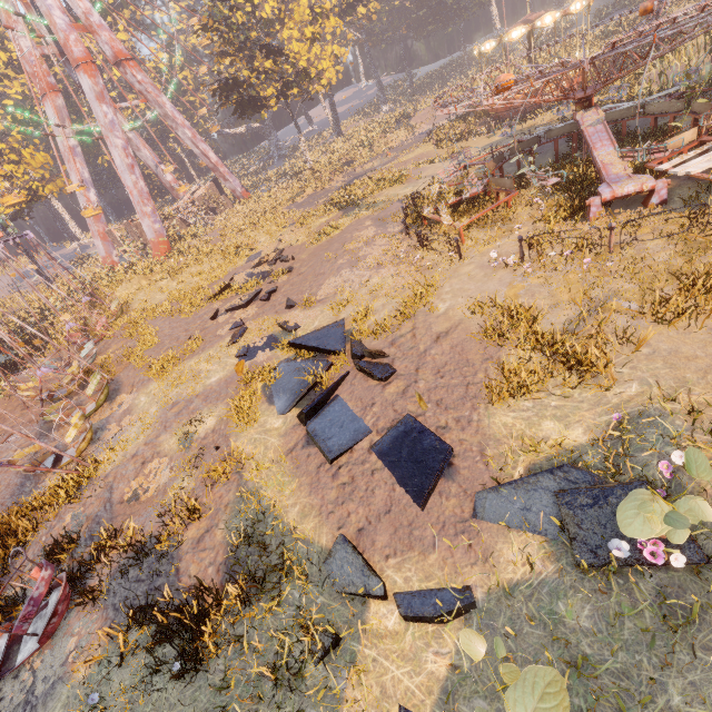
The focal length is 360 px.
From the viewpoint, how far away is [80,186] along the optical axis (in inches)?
1214

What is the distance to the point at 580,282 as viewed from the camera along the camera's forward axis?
8.26 metres

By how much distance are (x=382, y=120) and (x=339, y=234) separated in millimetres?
44501

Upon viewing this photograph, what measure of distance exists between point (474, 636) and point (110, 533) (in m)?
8.30

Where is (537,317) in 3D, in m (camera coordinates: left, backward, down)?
(-4.03, -7.89, -0.85)

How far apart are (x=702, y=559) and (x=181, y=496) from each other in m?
8.61

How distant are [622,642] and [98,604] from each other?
26.8ft

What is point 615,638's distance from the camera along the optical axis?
150 inches

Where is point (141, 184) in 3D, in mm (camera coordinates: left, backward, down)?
(19212, -31938, -15420)

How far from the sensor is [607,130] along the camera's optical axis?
11.3 metres

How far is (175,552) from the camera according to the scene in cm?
674

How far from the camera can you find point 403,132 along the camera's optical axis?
43375 mm

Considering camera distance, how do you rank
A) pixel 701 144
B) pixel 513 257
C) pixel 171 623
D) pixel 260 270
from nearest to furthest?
pixel 171 623 → pixel 513 257 → pixel 701 144 → pixel 260 270

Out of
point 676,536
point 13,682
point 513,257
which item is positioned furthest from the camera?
point 513,257

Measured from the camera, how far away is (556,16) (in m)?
23.3

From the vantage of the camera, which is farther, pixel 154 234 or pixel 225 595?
pixel 154 234

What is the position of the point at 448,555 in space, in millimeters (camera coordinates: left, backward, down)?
(-1307, -5008, 2809)

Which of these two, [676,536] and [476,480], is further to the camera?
[476,480]

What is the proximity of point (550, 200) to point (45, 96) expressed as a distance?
1726 inches

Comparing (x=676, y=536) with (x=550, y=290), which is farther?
(x=550, y=290)

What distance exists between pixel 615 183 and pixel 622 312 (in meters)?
5.36

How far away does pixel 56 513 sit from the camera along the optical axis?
9188 millimetres

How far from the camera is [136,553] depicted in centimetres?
705
